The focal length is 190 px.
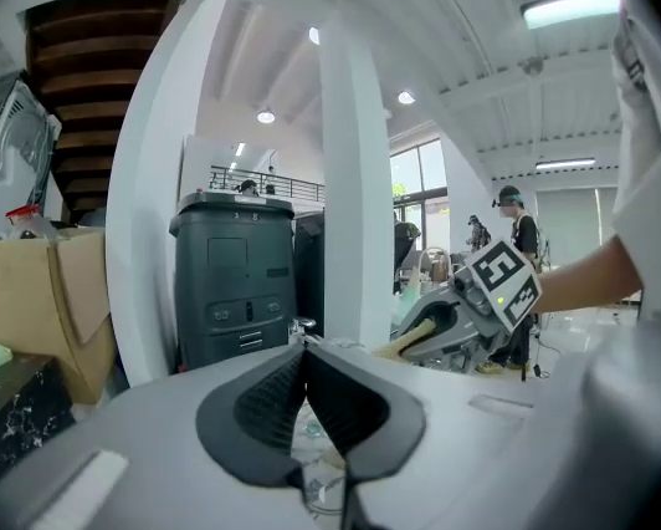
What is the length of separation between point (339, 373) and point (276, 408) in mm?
37

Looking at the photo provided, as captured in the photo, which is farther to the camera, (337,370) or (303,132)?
(303,132)

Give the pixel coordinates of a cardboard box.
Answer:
(34, 302)

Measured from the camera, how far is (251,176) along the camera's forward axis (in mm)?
5385

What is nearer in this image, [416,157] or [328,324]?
[328,324]

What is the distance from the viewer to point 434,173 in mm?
5234

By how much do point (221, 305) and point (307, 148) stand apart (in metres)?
5.81

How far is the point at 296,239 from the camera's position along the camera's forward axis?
1260 mm

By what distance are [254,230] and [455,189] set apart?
6011 millimetres

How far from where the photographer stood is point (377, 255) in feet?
2.43

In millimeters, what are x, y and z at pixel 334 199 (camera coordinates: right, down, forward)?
(22, -289, 802)

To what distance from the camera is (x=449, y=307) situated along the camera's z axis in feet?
0.80

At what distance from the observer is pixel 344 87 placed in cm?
66.9

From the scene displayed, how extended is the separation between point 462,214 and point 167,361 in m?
6.39

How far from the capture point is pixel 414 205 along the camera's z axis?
5.98 meters

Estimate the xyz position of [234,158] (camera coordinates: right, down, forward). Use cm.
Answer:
(-282.1, -319.0, 464.7)

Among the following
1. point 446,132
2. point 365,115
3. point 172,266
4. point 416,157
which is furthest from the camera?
point 416,157

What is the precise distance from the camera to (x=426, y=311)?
0.26m
